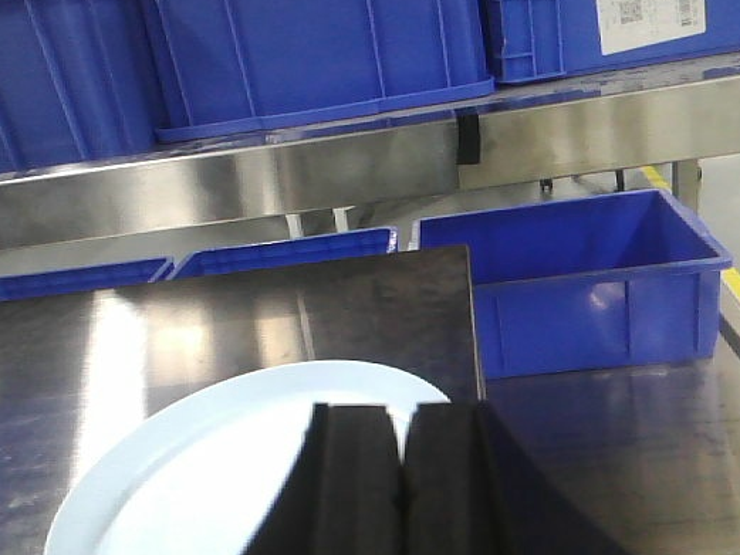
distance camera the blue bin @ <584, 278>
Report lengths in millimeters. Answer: Roughly 1065 mm.
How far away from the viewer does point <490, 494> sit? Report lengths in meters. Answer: Roughly 0.093 m.
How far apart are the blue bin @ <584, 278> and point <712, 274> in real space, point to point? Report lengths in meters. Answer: Roughly 0.187 m.
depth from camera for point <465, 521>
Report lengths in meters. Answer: Roughly 0.090 m.
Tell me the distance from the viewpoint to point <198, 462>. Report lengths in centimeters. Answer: Roughly 36.1 cm.
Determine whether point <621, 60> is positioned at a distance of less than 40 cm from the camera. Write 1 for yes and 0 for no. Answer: 0
